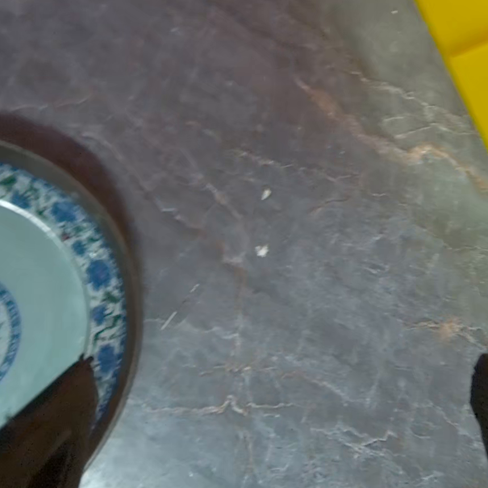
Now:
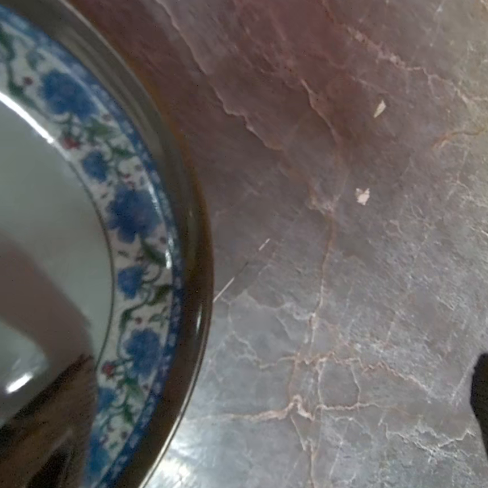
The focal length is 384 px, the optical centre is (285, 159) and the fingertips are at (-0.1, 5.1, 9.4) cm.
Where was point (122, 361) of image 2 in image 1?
[95, 365]
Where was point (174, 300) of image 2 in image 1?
[122, 324]
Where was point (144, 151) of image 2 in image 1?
[102, 237]
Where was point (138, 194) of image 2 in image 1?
[101, 262]
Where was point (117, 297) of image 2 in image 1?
[91, 325]
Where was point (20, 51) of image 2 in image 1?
[41, 194]
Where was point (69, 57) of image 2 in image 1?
[64, 193]
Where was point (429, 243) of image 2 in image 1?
[321, 279]
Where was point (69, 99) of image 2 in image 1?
[65, 214]
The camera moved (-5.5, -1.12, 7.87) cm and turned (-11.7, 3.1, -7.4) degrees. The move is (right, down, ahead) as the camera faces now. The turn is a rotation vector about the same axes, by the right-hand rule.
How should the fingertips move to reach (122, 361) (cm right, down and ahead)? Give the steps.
In image 1: (95, 365)
Lens distortion: small
Corrected for the turn = (95, 365) rotated by (11.7, -3.1, 7.4) degrees = (65, 252)
Parallax in y = 252 - 361 = -109 px
Pixels from centre = 252 - 159 = 93 px
Depth = (focal length * move down - pixels from centre * move ahead) / parallax = (384 * (-1.12) - 93 * 7.87) / (-109) = (-430.08 - 731.91) / (-109) = -1161.99 / (-109) = 10.7 cm
Right of the camera ~ -4.5 cm
Down from the camera ~ 5.2 cm
Offset = (right, down, depth) - fingertips = (-4.5, 5.2, 10.7) - (-0.1, 5.1, 9.4) = (-4.4, 0.1, 1.3) cm
Between the fingers? maybe
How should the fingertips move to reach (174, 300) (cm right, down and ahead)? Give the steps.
In image 1: (122, 324)
Lens distortion: small, but non-square pixels can throw off triangulation
Estimated depth ~ 10.0 cm
Right of the camera ~ -2.9 cm
Down from the camera ~ 3.4 cm
Offset = (right, down, depth) - fingertips = (-2.9, 3.4, 10.0) - (-0.1, 5.1, 9.4) = (-2.8, -1.7, 0.6) cm
Between the fingers? maybe
